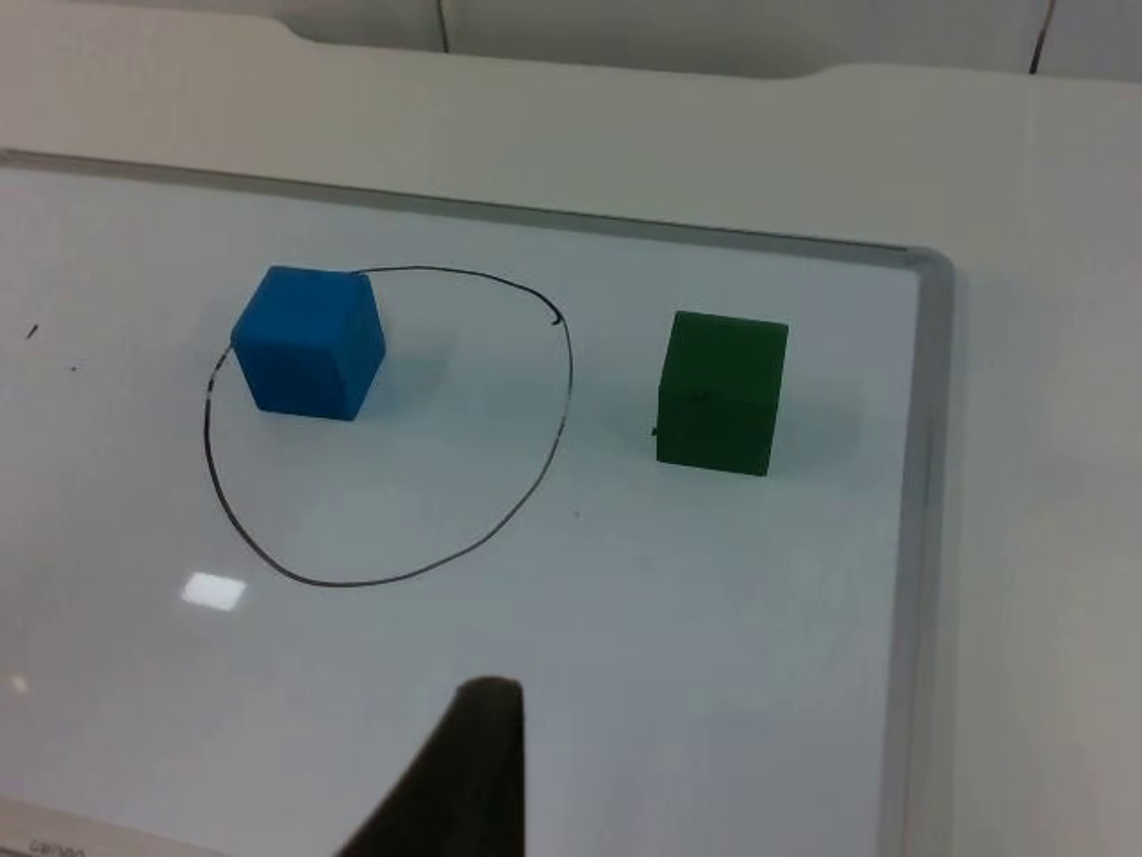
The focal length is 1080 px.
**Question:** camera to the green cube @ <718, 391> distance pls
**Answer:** 0.445 m.

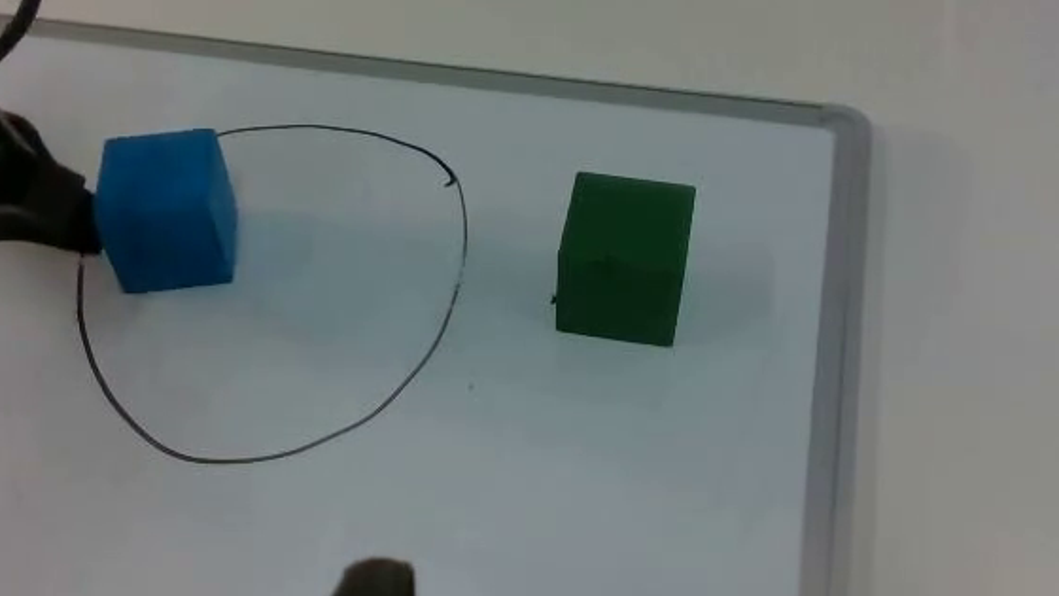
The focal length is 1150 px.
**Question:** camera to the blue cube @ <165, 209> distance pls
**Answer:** 0.476 m.

